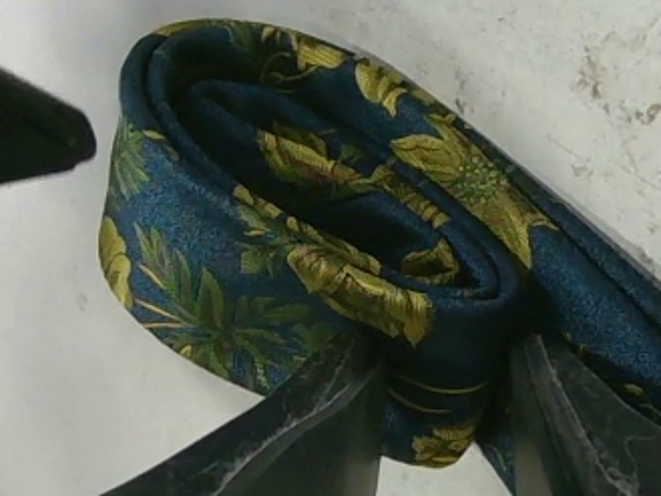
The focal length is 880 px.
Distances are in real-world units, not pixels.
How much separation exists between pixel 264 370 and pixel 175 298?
0.020 meters

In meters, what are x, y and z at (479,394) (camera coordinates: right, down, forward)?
(0.025, 0.025, 0.145)

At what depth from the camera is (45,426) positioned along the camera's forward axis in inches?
14.36

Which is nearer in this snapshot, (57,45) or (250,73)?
(250,73)

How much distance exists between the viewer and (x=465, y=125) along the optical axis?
163mm

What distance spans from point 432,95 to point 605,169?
0.044m

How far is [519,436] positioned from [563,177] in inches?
1.78

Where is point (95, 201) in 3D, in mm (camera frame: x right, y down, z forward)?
(-78, -16, 312)

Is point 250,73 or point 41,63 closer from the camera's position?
point 250,73

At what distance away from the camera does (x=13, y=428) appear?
0.395m

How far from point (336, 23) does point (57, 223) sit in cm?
18.1

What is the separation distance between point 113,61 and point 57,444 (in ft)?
0.500

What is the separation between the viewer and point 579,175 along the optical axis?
0.478 feet

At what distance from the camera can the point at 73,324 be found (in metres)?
0.336

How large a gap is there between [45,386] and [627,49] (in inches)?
11.38

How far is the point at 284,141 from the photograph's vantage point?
16.2 cm

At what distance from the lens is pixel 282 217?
147 millimetres

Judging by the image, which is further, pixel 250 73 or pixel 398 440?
pixel 250 73

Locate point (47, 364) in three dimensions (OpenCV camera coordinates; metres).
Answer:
(-0.107, 0.045, 0.359)

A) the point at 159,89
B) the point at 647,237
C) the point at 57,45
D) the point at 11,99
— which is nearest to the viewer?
the point at 647,237

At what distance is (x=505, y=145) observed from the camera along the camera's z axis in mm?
159

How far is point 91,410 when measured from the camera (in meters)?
0.326

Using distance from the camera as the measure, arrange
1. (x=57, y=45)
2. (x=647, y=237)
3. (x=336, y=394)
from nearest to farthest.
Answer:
1. (x=336, y=394)
2. (x=647, y=237)
3. (x=57, y=45)
